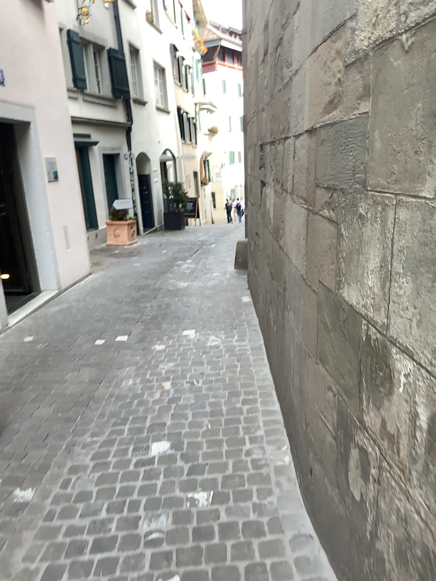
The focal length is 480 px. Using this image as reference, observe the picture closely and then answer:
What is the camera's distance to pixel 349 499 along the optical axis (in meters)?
1.57

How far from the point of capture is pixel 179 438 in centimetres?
275

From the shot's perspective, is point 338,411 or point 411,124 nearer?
point 411,124

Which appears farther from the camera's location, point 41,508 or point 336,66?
point 41,508

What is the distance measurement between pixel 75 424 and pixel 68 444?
0.76 ft

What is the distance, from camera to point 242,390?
10.7 ft

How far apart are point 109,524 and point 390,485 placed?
53.9 inches

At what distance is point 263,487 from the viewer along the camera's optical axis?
2.25 meters

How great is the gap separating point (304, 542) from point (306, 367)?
2.26 feet

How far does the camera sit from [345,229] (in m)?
1.49

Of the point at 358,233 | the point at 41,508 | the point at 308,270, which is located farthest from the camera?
the point at 41,508

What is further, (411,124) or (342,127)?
(342,127)

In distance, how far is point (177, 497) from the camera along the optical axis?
2.24 meters

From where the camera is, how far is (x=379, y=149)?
119cm

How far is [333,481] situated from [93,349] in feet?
9.77

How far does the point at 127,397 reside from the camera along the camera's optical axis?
3.32 metres

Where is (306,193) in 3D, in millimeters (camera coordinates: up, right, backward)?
(383, 376, -2035)

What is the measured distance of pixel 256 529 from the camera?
201 cm

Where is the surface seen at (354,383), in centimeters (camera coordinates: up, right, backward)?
(-30, 41, -147)

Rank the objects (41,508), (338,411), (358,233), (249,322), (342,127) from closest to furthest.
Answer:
1. (358,233)
2. (342,127)
3. (338,411)
4. (41,508)
5. (249,322)

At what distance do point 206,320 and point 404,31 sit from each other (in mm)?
4053

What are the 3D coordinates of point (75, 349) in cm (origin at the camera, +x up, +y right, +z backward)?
(-56, -123, -418)

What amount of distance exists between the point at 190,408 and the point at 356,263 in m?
1.97
